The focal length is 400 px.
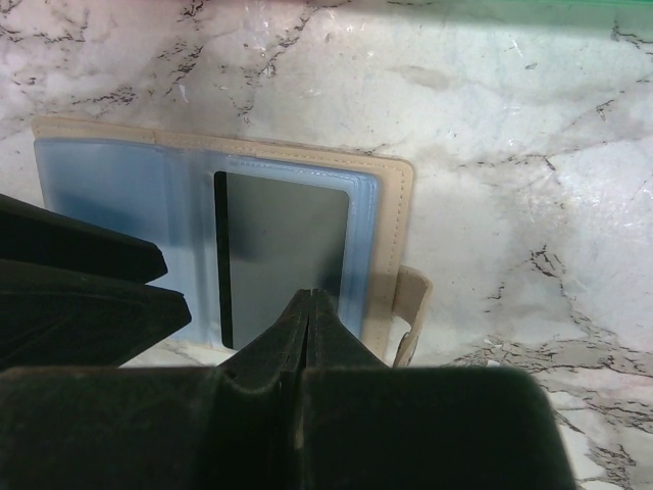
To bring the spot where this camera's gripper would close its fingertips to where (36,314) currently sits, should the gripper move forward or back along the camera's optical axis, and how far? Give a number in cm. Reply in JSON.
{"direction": "back", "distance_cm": 4.4}

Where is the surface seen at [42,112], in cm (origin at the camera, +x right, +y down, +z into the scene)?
(-12.4, -5.8, 17.1)

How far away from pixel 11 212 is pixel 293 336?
0.318 ft

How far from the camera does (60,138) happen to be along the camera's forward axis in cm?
16.5

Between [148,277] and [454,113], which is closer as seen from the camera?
[454,113]

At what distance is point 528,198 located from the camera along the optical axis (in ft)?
0.45

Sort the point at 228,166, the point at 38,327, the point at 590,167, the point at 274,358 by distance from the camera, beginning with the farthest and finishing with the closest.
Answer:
the point at 228,166, the point at 590,167, the point at 38,327, the point at 274,358

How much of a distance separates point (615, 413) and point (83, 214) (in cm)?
23.6

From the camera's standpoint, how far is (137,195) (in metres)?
0.17

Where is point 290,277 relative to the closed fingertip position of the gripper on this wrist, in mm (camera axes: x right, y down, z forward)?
(-10, -7, 16)

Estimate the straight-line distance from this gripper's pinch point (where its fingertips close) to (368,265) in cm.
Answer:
2.5

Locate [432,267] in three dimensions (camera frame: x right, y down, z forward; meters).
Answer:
(0.040, 0.008, 0.155)

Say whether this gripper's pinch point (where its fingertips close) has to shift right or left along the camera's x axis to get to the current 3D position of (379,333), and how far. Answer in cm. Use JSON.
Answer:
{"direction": "right", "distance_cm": 2.7}

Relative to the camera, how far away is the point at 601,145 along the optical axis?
4.89 inches

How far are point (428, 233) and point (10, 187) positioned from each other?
0.651 feet

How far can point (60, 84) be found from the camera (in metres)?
0.16

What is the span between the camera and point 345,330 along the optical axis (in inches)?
4.01

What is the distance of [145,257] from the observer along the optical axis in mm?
153

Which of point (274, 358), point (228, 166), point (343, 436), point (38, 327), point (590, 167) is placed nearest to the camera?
point (343, 436)

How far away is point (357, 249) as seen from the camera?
0.15m

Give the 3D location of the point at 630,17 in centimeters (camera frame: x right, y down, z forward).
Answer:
(8.4, -6.4, 11.0)

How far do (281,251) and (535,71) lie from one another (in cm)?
10.7

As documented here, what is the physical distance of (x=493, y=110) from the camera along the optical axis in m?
0.13

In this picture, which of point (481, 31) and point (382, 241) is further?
point (382, 241)

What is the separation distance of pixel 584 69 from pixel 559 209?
44mm

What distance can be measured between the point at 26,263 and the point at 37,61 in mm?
107

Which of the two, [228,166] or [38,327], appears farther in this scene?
[228,166]
